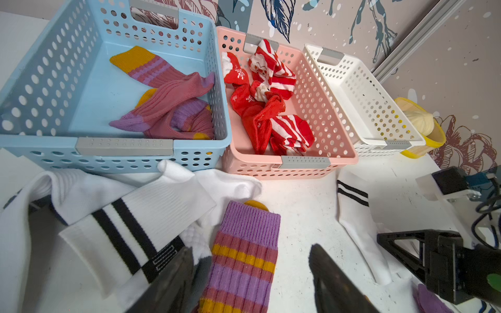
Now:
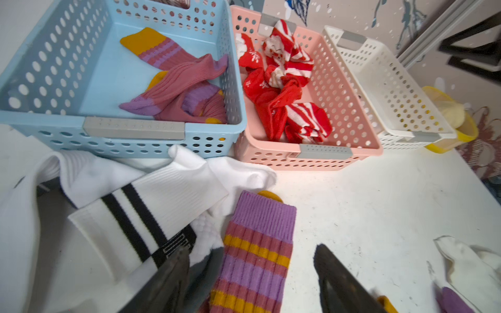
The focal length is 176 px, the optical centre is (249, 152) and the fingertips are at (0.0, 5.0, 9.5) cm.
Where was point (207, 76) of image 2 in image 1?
[195, 93]
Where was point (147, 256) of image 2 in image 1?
[137, 269]
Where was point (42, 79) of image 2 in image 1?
[33, 101]
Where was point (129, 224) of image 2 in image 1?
[120, 238]
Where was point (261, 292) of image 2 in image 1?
[248, 298]
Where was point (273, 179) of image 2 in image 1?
[258, 189]
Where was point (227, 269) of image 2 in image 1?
[215, 277]
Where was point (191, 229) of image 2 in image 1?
[180, 240]
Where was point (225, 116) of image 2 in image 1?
[212, 131]
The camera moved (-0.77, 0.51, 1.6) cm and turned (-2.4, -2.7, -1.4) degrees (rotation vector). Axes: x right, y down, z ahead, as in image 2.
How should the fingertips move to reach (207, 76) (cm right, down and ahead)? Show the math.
Match in image 1: (195, 93)
Lens distortion: small
With the camera's turn undone = (195, 93) rotated by (2.4, 2.7, 1.4) degrees = (205, 84)
Parallax in y = 84 - 76 = 8 px, too small to triangulate
Depth by eye ~ 24.2 cm
Right of the camera ~ -5.7 cm
Down from the camera ~ -9.9 cm
From the fingertips = (right, down, depth) - fingertips = (-5.7, -9.9, 24.2) - (0.0, 5.0, 9.5) = (-5.7, -14.9, 14.7) cm
Between the fingers? no
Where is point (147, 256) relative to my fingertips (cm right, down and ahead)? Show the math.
Match in image 1: (137, 269)
Lens distortion: small
With the camera's turn undone = (137, 269) rotated by (2.4, 2.7, 1.4) degrees = (148, 253)
Parallax in y = 253 - 256 = -3 px, too small to triangulate
Depth by eye ~ 17.4 cm
Right of the camera ~ -10.1 cm
Down from the camera ~ 9.6 cm
From the fingertips = (right, down, depth) - fingertips = (-10.1, 9.6, 17.4) - (0.0, 5.0, 9.5) = (-10.1, 4.6, 7.9) cm
Between the fingers? no
